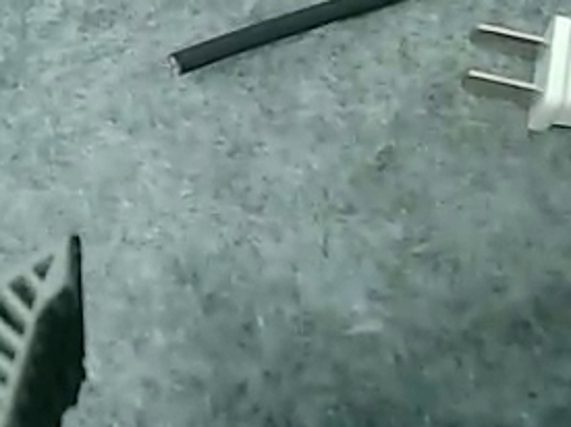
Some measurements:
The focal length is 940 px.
> what depth is the point at (125, 417) at
[inches] Digits only.
7.2
> Please estimate how far the point at (44, 25) lies from the point at (208, 32). [inches] Digits only.
1.6
> So is the point at (48, 183) further from the camera than 3.5 inches, would you say?
yes
